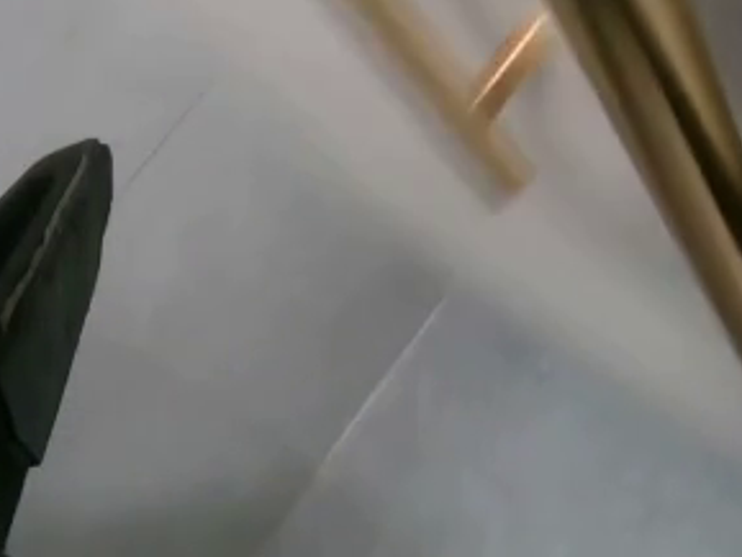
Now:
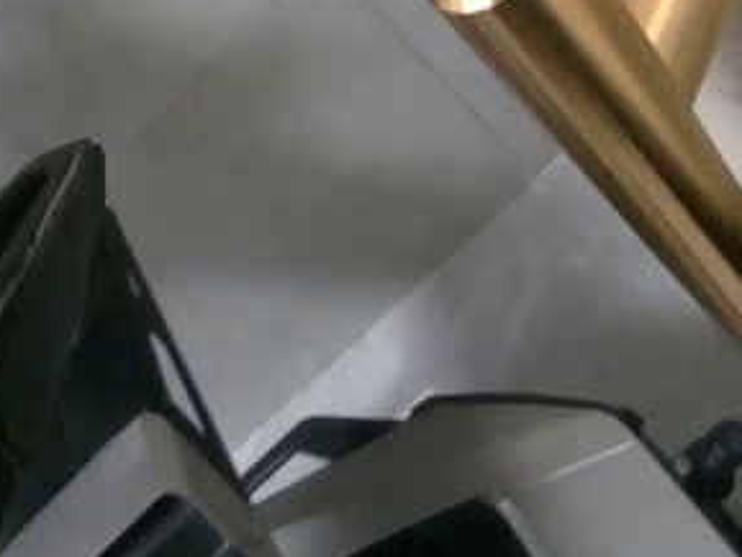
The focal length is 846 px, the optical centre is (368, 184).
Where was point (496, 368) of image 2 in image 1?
out of view
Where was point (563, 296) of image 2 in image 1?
out of view
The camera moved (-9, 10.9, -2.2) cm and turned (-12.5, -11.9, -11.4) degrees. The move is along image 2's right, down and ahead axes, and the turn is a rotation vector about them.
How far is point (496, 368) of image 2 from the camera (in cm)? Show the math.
Match in image 1: out of view, so can't triangulate
Depth by eye ≈ 88.2 cm
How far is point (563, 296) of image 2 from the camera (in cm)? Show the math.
Match in image 1: out of view, so can't triangulate
Depth by eye ≈ 86.8 cm
